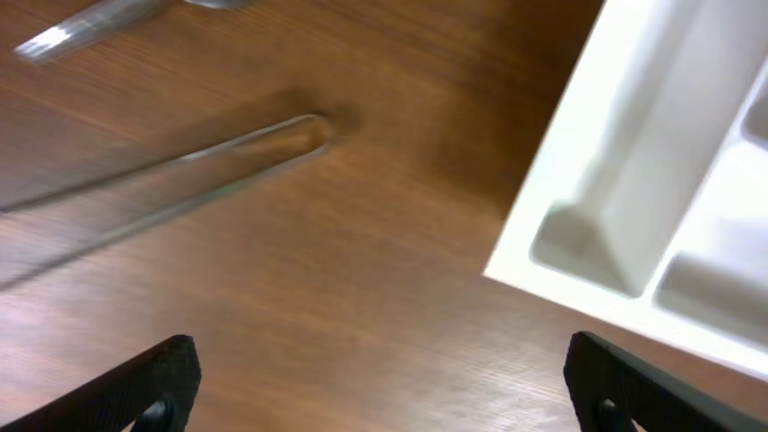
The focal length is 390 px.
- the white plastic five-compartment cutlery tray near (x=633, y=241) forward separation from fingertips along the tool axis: 122 millimeters
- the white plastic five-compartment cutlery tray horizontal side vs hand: Right
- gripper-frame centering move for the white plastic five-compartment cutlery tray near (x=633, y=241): Right by 142 millimeters, then down by 38 millimeters
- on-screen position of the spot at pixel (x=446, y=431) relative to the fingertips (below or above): Below
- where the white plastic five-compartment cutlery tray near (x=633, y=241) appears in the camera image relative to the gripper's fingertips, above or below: Above
